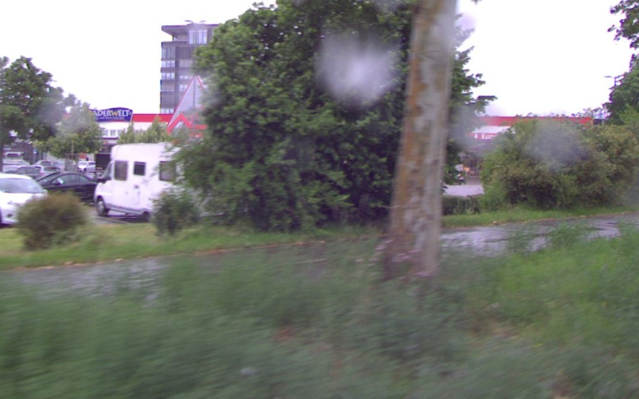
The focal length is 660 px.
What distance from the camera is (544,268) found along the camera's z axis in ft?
29.5

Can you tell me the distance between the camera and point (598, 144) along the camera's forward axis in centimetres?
2458

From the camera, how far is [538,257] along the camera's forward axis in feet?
34.1

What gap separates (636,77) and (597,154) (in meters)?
34.6

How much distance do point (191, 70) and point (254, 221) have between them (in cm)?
537

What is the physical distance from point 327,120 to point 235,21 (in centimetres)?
462

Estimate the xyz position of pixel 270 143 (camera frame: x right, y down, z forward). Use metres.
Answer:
(-1.07, -1.14, 14.08)

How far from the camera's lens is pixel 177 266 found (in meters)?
9.42

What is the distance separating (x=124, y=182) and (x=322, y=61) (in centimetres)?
949

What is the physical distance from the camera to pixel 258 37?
1727cm

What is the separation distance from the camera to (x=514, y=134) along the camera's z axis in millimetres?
23108

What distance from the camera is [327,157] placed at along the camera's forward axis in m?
14.8

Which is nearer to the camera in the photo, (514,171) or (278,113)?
(278,113)

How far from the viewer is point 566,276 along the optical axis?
8955mm

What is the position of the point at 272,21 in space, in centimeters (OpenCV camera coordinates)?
(-123, -439, 1679)

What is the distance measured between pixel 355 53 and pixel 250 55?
3.78 m

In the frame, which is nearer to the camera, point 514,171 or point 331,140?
point 331,140

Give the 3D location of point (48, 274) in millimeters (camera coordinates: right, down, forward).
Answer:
(-3666, 987, 8735)

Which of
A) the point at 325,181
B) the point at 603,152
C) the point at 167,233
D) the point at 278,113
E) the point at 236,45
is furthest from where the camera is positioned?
the point at 603,152

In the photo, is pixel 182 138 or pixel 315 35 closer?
pixel 182 138

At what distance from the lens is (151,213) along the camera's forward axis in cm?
1269

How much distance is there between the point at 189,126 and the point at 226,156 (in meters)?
1.24

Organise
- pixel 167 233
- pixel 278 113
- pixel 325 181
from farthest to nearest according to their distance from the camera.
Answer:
pixel 325 181, pixel 278 113, pixel 167 233
